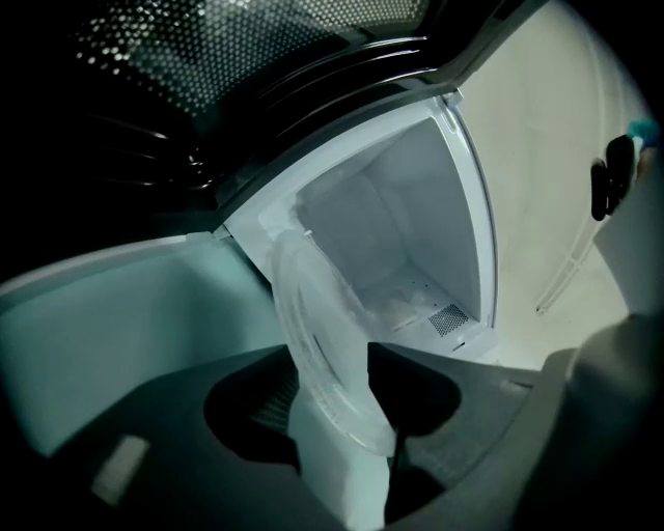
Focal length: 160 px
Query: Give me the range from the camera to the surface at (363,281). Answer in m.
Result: around 0.433m
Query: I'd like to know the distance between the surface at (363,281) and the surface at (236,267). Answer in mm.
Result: around 351mm
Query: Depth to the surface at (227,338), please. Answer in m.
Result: around 0.086m
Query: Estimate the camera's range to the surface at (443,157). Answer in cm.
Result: around 11.1cm
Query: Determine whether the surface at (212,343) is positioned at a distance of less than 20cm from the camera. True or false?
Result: true
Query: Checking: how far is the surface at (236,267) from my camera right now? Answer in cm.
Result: around 13.1cm
